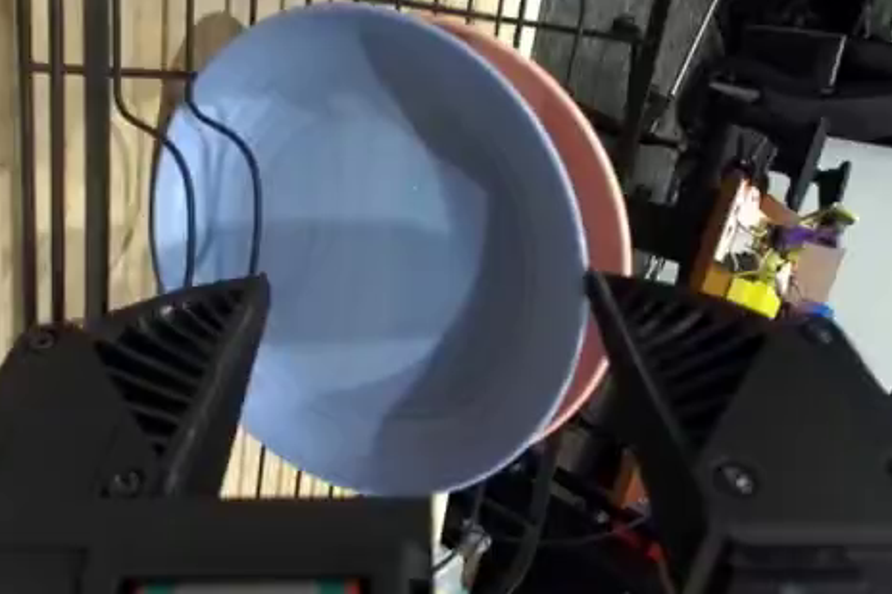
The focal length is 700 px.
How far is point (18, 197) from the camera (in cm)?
24.5
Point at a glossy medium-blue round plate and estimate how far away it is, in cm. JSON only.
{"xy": [406, 323], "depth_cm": 26.7}
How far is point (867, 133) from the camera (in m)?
2.273
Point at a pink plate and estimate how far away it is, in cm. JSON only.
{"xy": [594, 183], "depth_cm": 23.5}
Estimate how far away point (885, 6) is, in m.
3.290
